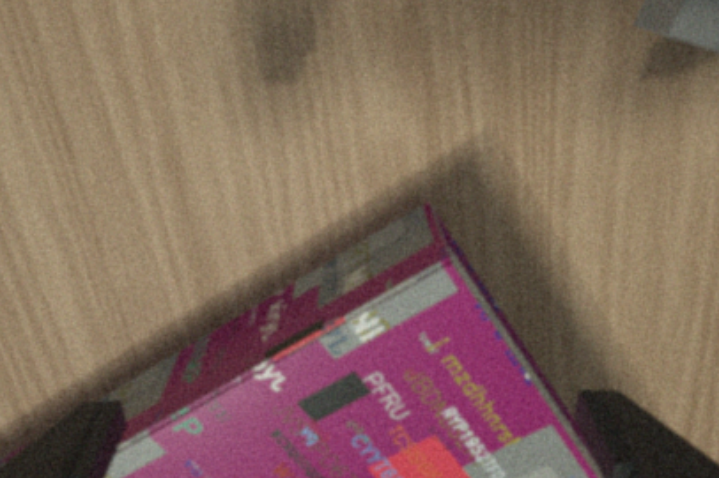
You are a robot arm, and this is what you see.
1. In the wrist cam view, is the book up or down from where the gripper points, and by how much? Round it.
Down by 0.04m
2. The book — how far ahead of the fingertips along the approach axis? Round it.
0.03m
